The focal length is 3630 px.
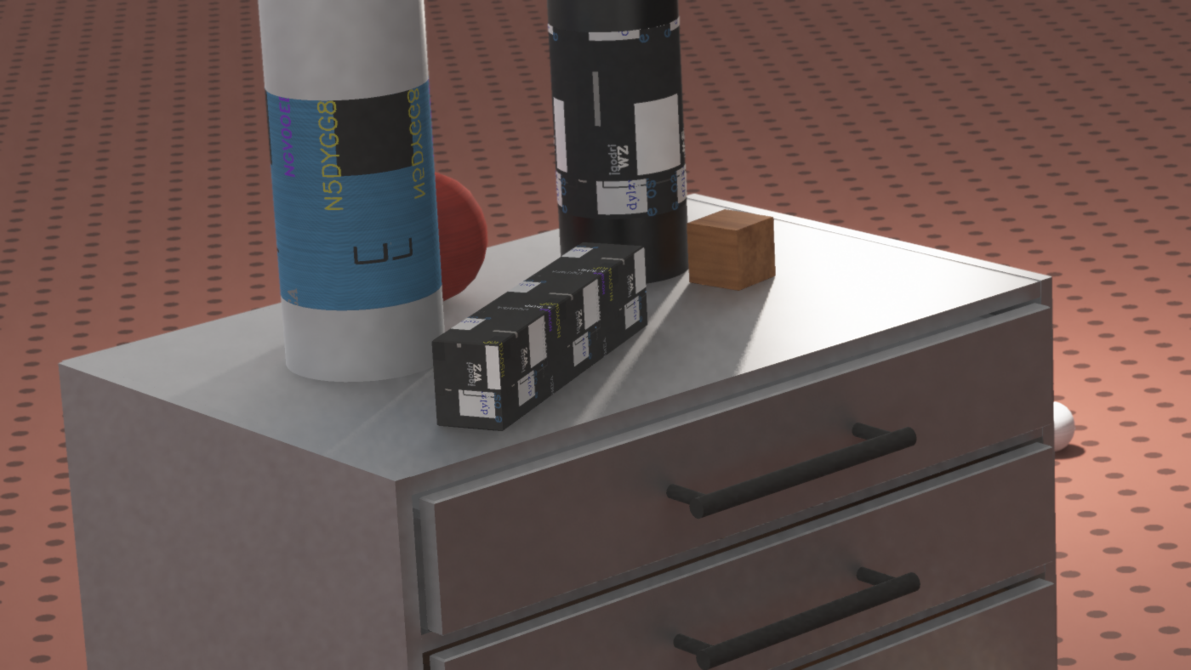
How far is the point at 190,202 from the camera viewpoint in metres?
3.761

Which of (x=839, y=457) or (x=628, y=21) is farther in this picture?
(x=628, y=21)

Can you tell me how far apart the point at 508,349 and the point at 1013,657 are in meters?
0.419

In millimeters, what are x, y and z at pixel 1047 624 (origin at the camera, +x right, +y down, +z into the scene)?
(263, 169, 2115)

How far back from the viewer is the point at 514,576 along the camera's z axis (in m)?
1.833

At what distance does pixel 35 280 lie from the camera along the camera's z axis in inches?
137.70

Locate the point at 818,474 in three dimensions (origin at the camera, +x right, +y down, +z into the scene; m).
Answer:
(0.118, 0.073, 1.914)

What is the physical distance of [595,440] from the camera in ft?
6.860

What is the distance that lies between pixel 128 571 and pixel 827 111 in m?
2.112

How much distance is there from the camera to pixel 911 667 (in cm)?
204.4

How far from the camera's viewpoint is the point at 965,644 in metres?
2.070

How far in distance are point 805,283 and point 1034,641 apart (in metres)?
0.248

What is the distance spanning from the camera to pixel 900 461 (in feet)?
6.581

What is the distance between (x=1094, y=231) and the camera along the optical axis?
3.477 m

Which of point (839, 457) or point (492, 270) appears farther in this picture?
point (492, 270)

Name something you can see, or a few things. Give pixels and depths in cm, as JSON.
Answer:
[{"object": "cube", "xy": [731, 249], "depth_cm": 207.9}]

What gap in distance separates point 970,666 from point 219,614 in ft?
1.442

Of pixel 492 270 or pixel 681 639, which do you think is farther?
pixel 492 270
